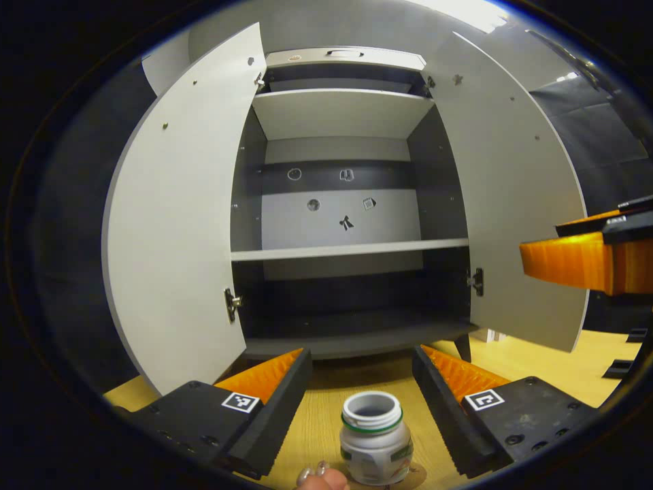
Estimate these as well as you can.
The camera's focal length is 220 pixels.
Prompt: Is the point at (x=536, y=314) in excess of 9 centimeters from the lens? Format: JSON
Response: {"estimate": true}

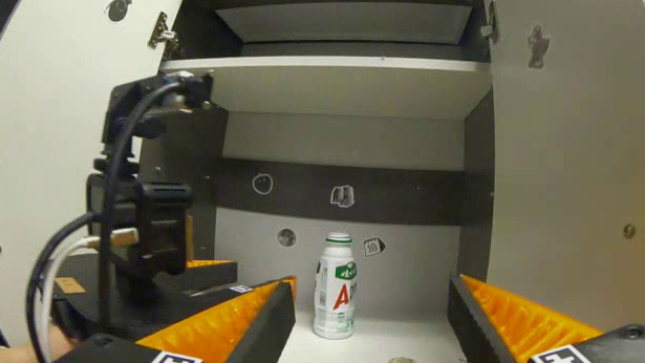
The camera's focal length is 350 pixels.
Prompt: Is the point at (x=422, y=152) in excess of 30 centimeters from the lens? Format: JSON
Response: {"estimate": true}

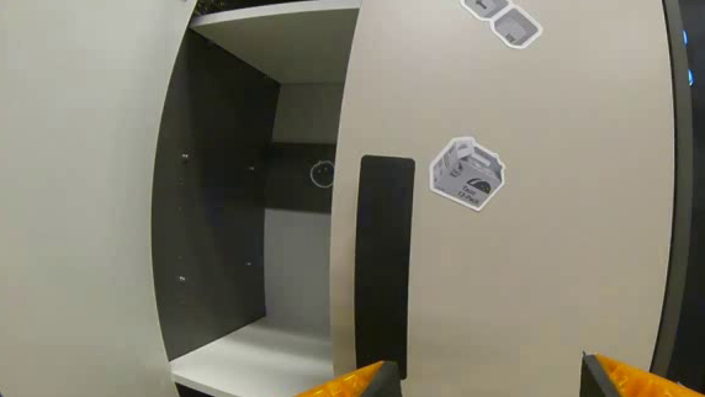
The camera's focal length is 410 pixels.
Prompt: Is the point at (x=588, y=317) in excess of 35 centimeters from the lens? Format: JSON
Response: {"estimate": false}

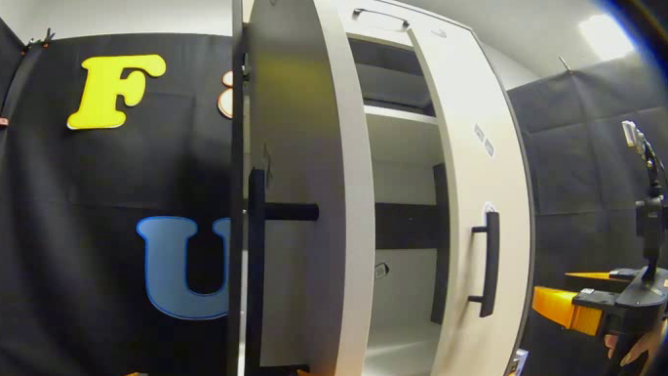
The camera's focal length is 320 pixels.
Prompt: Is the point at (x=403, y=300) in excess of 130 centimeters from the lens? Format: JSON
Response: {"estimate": false}

